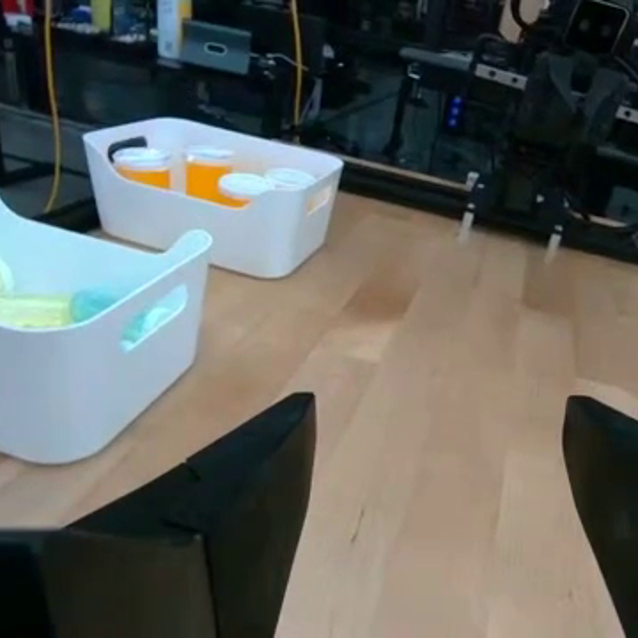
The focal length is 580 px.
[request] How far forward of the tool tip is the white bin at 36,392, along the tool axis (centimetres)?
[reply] 13.1 cm
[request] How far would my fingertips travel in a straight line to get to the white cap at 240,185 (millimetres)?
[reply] 400 mm
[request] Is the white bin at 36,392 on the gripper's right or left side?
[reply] left
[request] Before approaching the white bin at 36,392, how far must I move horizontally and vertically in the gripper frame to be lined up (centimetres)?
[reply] left: 16.8 cm, down: 6.0 cm
